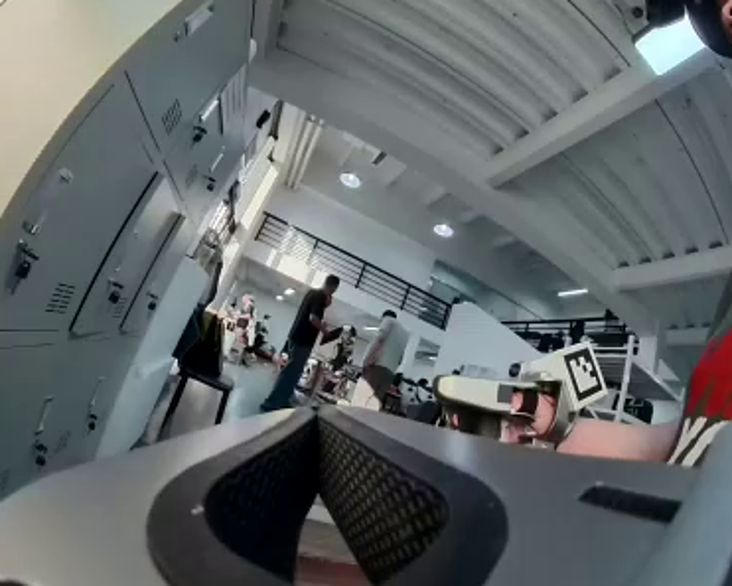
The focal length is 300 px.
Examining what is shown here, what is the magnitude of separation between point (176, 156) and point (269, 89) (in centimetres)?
159.6

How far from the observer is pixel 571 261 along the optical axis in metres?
2.45

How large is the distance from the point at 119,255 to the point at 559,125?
7.227 feet

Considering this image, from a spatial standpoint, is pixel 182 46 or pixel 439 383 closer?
pixel 439 383

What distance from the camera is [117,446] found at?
1003mm

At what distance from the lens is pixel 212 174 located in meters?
0.93

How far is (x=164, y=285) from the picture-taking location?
0.96m

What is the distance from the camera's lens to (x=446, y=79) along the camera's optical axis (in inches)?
63.68

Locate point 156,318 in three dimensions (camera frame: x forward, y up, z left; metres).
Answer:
(1.032, -0.123, 0.846)

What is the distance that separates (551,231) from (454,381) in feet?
8.34

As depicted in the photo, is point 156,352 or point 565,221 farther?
point 565,221

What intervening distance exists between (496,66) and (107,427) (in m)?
2.63

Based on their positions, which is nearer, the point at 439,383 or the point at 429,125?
the point at 439,383

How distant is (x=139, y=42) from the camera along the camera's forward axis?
27.7cm

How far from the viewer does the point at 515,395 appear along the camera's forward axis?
11.87 inches

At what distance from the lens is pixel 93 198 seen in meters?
0.37

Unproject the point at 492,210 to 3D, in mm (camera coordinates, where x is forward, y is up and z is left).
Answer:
(2266, 628, -1003)

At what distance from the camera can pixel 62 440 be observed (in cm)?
54.0

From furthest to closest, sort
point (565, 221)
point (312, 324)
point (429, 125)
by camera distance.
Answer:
1. point (312, 324)
2. point (565, 221)
3. point (429, 125)

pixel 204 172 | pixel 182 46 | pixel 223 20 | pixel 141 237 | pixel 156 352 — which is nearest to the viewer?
pixel 182 46

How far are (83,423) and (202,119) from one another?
101.6 centimetres

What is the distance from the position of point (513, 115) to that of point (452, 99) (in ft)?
1.33

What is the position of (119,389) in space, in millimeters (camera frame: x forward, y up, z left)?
(903, -411, 940)
